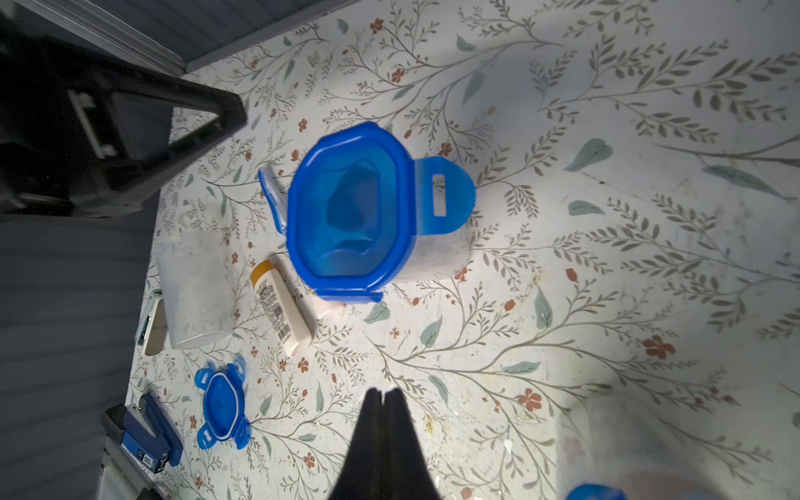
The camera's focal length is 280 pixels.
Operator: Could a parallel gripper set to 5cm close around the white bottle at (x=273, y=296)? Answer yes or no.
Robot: Yes
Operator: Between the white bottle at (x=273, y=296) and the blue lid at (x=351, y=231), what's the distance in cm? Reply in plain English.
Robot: A string stretched from the white bottle at (x=273, y=296) to the blue lid at (x=351, y=231) would measure 23.4cm.
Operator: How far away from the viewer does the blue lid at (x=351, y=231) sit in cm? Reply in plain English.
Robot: The range from the camera to the blue lid at (x=351, y=231) is 15.3cm.
